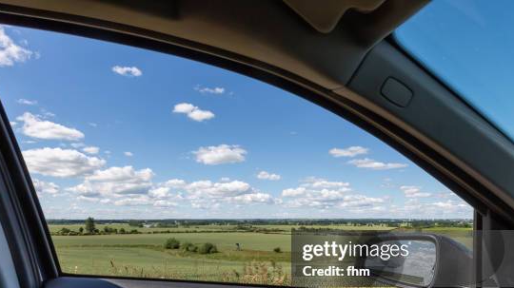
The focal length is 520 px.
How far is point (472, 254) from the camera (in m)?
0.902
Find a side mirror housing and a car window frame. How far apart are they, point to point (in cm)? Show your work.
Side mirror housing: at (423, 263), depth ~ 95.3 cm
Car window frame: at (213, 60), depth ~ 92.1 cm
Difference across the image ~ 52.5 cm
Depth difference = 95.3 - 92.1 = 3.2 cm
Distance = sqrt(difference across the image**2 + depth difference**2) = sqrt(52.5**2 + 3.2**2) = 52.6 cm
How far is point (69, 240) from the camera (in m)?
1.166
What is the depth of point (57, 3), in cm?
85.1
